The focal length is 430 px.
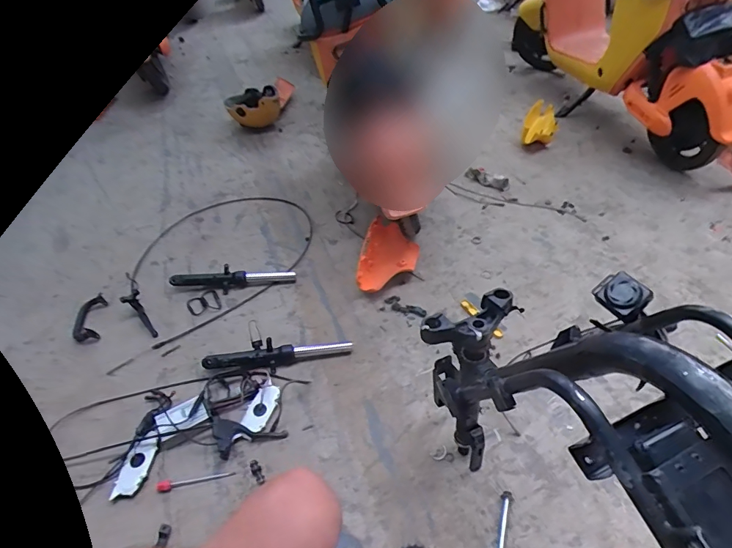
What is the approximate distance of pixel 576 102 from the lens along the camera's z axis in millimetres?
2065

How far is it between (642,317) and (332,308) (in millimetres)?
820

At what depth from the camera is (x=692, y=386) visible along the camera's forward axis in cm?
36.2

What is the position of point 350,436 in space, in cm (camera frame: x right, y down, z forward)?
(-3.3, 35.2, 92.2)

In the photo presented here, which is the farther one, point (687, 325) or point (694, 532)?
point (687, 325)

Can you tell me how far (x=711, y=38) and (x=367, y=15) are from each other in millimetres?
1152

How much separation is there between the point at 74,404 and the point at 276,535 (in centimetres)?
90.4

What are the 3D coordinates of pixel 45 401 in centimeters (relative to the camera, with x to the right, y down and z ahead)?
(-78.7, 31.4, 104.3)

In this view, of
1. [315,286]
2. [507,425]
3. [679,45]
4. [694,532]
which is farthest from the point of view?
[679,45]

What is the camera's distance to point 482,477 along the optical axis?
2.826 ft

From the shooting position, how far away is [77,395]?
3.458 ft

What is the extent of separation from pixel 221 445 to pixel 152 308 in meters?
0.547

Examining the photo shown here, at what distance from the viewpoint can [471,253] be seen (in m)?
1.338

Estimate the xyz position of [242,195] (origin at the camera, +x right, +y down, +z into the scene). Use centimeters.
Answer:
(-48.3, -30.8, 166.3)

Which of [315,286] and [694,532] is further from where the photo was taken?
[315,286]

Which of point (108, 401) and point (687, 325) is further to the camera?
point (687, 325)

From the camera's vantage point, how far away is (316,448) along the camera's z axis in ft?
2.967

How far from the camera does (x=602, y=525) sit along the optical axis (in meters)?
0.784

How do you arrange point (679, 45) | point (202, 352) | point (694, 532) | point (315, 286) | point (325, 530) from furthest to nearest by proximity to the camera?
point (679, 45)
point (315, 286)
point (202, 352)
point (325, 530)
point (694, 532)

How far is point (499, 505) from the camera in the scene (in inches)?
32.34

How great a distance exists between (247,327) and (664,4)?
68.47 inches

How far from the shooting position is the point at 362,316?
1.186 m

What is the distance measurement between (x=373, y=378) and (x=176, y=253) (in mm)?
821
